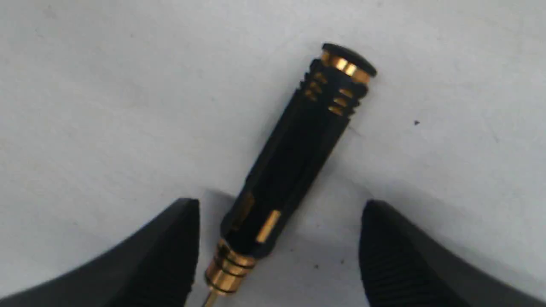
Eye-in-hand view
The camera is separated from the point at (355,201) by 0.12 m.
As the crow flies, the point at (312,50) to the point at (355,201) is 0.05 m.
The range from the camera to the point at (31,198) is 0.15 m.
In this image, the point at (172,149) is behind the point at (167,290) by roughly 0.04 m.
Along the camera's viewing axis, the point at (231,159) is 0.13 m out.
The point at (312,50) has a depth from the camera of 0.12 m.
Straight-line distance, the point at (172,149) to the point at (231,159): 0.02 m.
